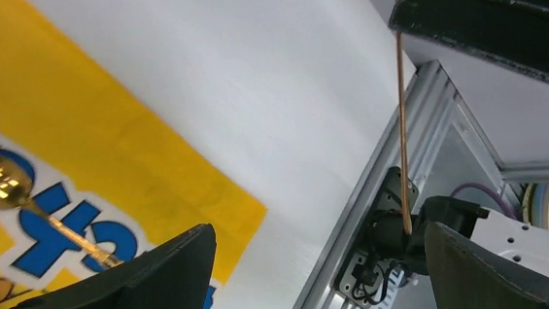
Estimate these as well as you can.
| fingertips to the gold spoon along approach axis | 9.4 cm |
